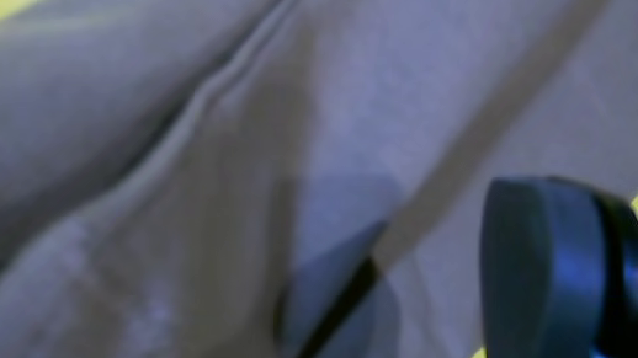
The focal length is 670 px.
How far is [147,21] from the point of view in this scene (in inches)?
5.11

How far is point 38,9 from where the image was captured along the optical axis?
0.13 metres

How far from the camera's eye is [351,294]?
143 mm

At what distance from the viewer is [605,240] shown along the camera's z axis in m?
0.08

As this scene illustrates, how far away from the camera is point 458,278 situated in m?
0.16

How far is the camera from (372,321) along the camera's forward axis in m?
0.14

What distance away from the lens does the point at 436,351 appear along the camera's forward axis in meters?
0.15

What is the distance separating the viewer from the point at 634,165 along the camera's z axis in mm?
221

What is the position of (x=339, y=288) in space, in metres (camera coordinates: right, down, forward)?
(0.004, 0.023, 0.139)

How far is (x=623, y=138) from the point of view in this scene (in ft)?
0.71
